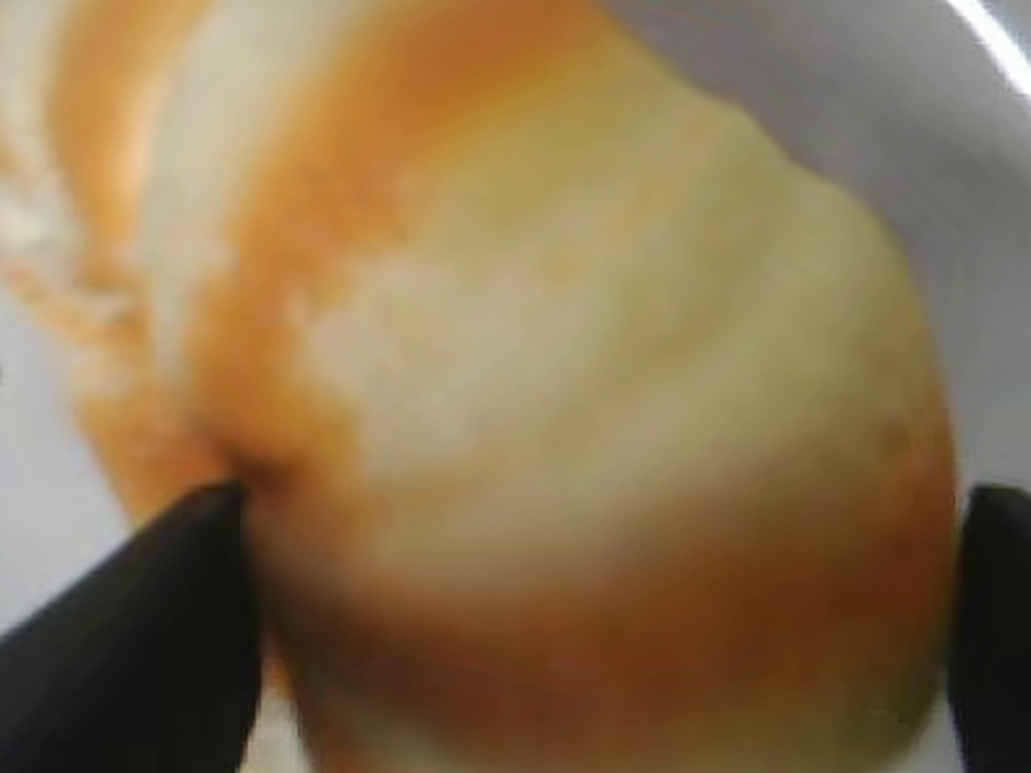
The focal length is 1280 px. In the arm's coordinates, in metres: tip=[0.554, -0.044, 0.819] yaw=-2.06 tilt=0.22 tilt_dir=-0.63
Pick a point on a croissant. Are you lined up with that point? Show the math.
Croissant: at (692, 484)
Going straight down, the gripper lands at: (605, 592)
Offset right in the image: about 0.006 m
Offset up in the image: about 0.017 m
Image right, in the arm's axes = (cos(yaw), sin(yaw)) = (cos(-2.06), sin(-2.06)) = (-0.470, -0.883)
Image up, in the arm's axes = (-sin(yaw), cos(yaw)) = (0.883, -0.470)
Move = offset right * image right + offset up * image up = 0.006 * (-0.470, -0.883) + 0.017 * (0.883, -0.470) = (0.012, -0.013) m
New position = tip + move = (0.554, -0.044) + (0.012, -0.013) = (0.566, -0.057) m
Length of the move = sqrt(0.012^2 + (-0.013)^2) = 0.018 m
Lined up (within 0.02 m)? 0.018 < 0.02, so yes
